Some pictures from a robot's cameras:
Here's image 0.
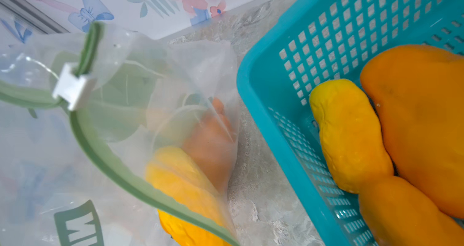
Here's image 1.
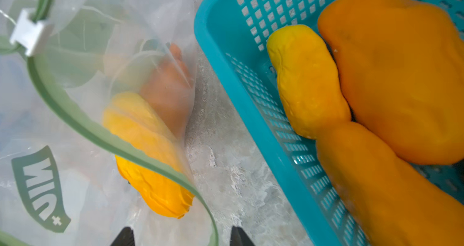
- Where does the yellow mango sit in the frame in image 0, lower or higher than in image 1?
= lower
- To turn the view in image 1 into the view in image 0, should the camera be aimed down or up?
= up
